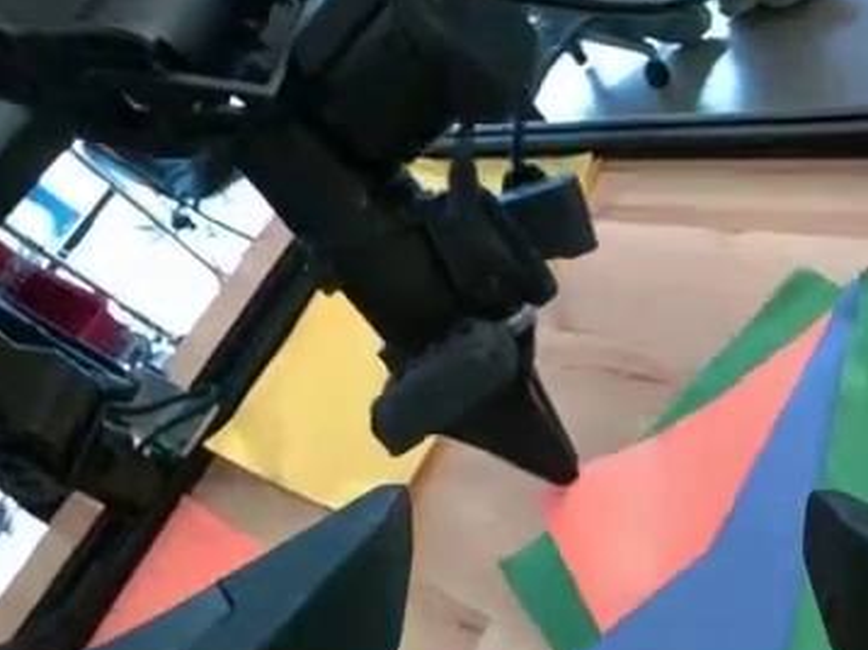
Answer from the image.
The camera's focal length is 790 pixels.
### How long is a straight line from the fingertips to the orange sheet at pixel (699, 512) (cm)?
27 cm.

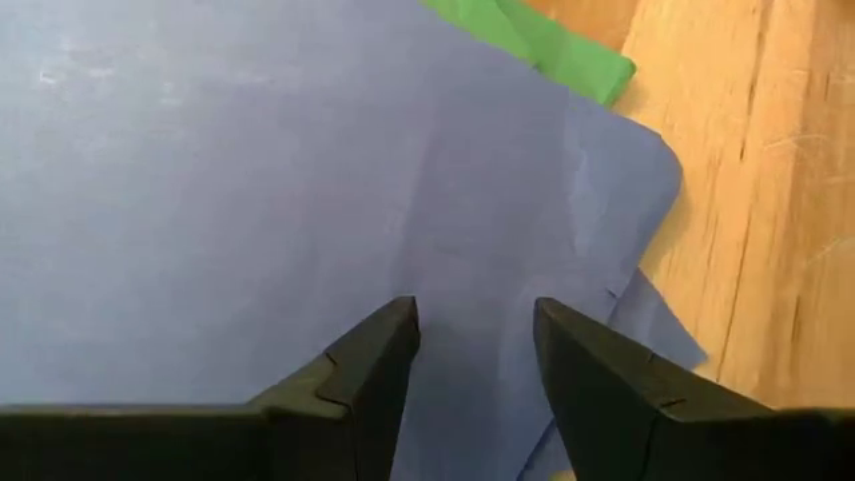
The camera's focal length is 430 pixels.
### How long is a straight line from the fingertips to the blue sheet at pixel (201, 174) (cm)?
9 cm.

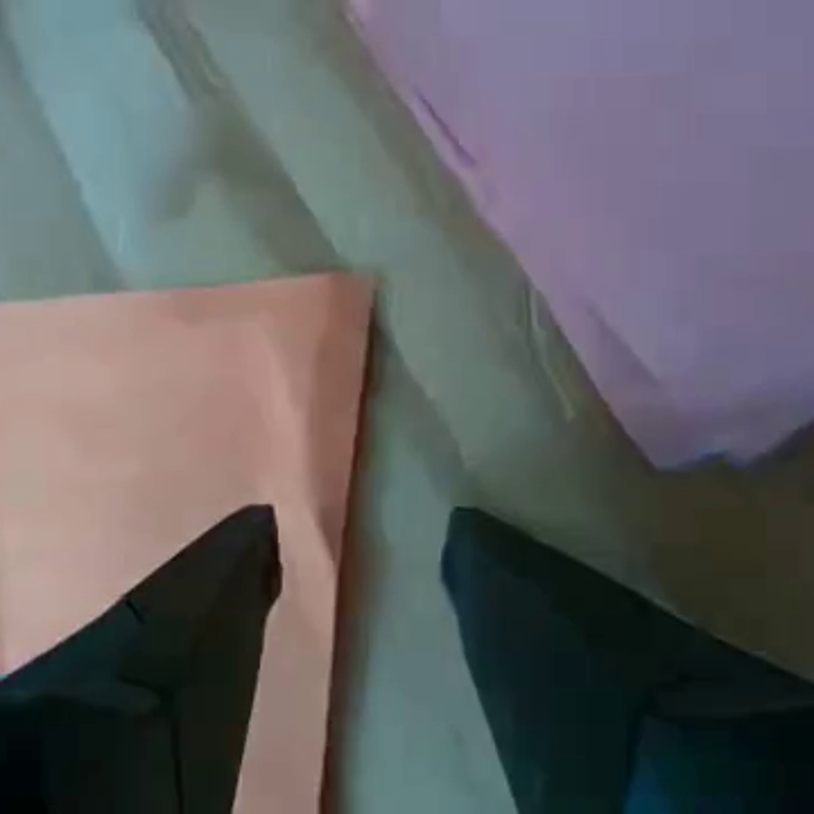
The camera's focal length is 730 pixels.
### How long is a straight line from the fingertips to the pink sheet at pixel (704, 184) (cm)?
7 cm.

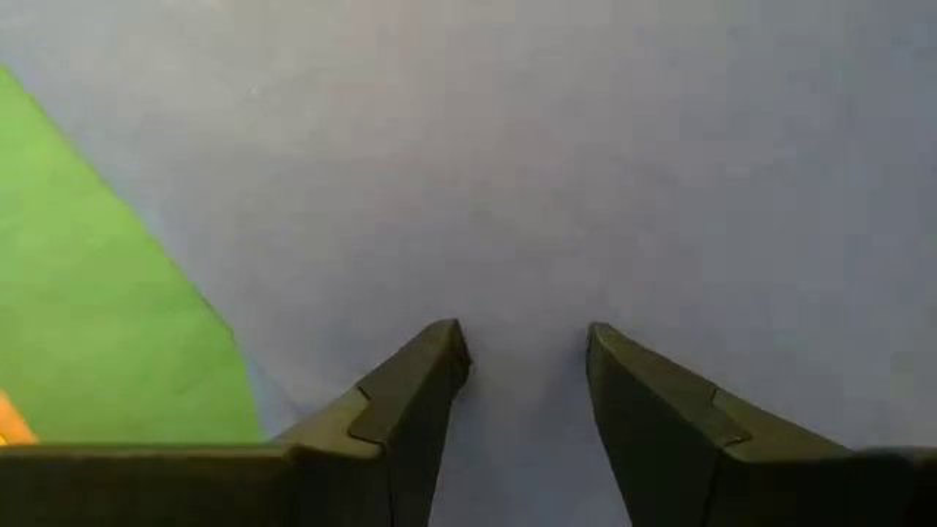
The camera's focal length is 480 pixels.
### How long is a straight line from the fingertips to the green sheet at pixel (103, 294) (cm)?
9 cm.

